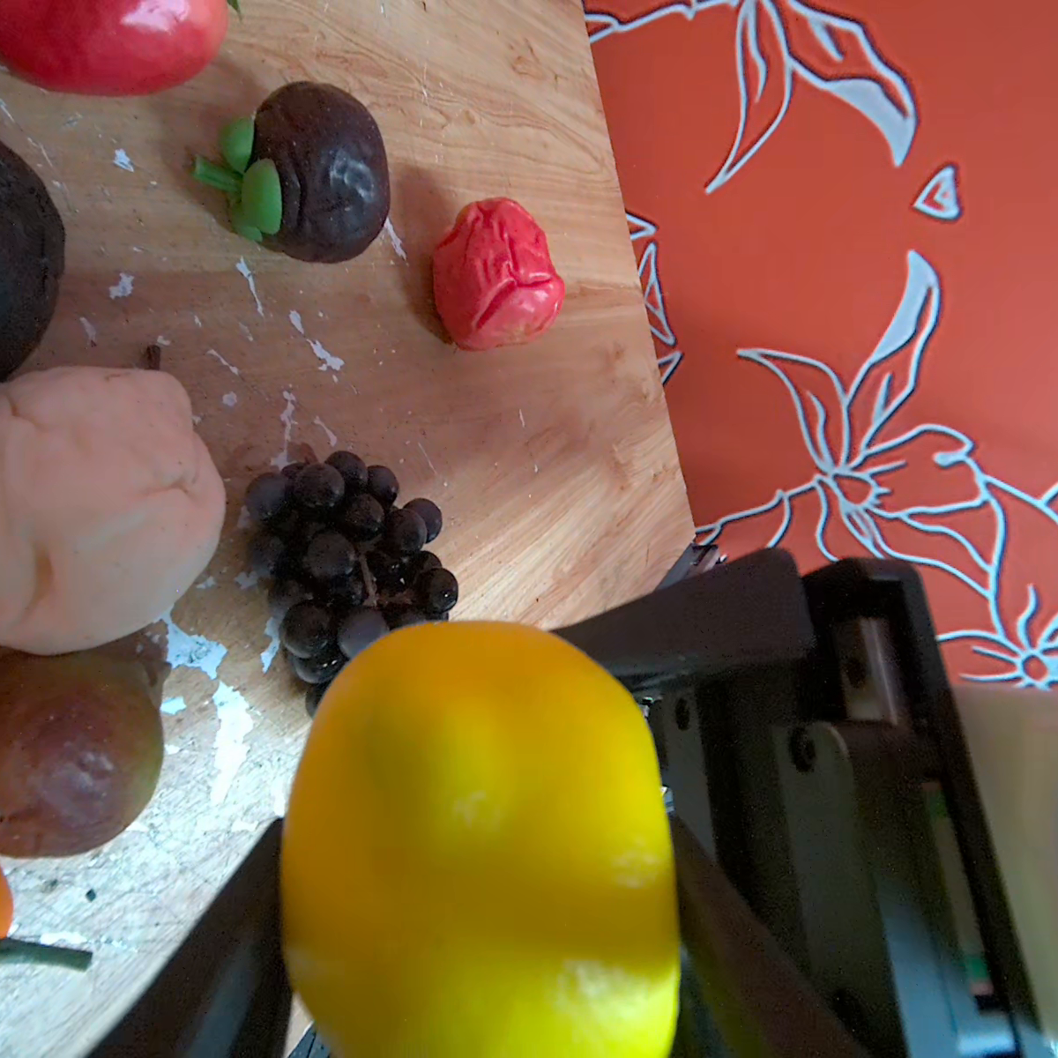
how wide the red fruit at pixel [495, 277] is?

roughly 6.4cm

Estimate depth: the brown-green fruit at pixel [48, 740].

roughly 13.6cm

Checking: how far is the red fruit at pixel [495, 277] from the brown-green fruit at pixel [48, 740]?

roughly 25.9cm

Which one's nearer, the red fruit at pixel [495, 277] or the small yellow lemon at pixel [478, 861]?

the small yellow lemon

